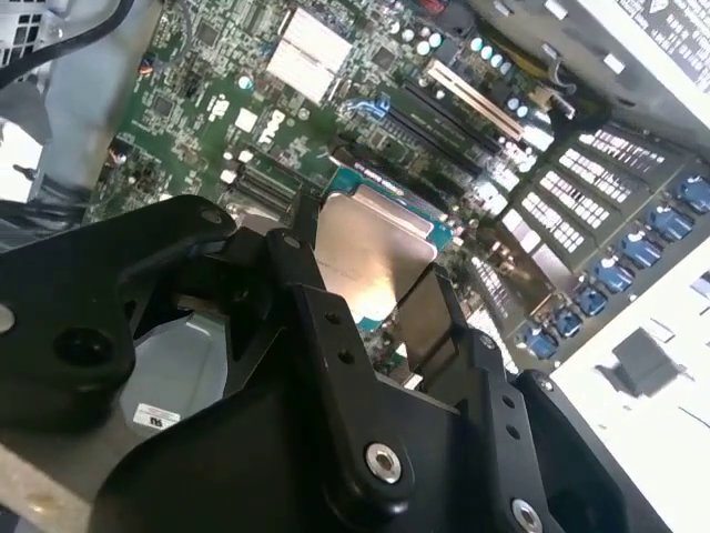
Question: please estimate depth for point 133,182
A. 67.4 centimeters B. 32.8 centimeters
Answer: B

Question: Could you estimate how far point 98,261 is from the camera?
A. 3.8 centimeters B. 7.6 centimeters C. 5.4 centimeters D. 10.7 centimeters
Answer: B

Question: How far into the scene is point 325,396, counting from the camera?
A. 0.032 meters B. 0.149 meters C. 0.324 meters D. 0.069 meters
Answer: D

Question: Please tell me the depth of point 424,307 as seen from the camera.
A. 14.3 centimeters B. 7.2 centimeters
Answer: A

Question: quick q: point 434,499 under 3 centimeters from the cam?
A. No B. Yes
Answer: A

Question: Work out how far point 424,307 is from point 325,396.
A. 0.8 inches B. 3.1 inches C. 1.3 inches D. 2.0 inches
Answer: B

